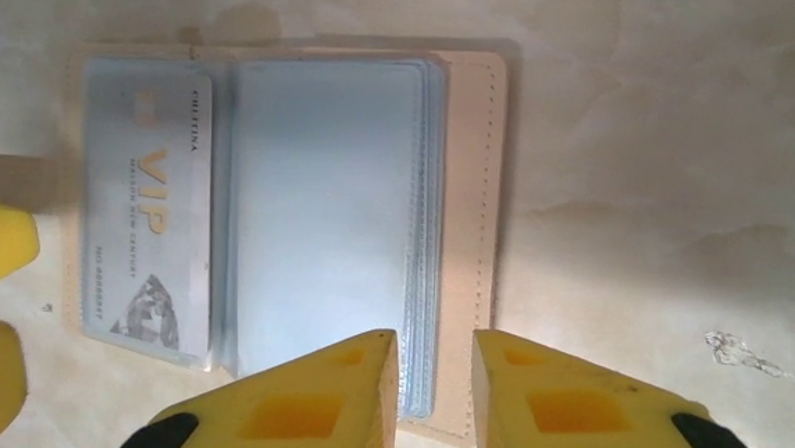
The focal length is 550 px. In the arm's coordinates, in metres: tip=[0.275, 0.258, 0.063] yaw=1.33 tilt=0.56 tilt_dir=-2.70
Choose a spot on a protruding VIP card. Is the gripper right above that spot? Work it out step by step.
Protruding VIP card: pixel (149, 109)
Where the gripper would land: (509, 280)
Gap right in the image ~ -0.117 m
Gap up in the image ~ 0.046 m
Image right, in the arm's axes = (cos(yaw), sin(yaw)) = (cos(1.33), sin(1.33)) = (0.238, 0.971)
Image up, in the arm's axes = (-sin(yaw), cos(yaw)) = (-0.971, 0.238)
Move = gap right * image right + gap up * image up = -0.117 * (0.238, 0.971) + 0.046 * (-0.971, 0.238) = (-0.073, -0.103) m
New position = tip + move = (0.275, 0.258) + (-0.073, -0.103) = (0.202, 0.155) m
Length of the move = sqrt((-0.073)**2 + (-0.103)**2) = 0.126 m
Lined up (within 0.02 m)? 0.126 >= 0.02, so no
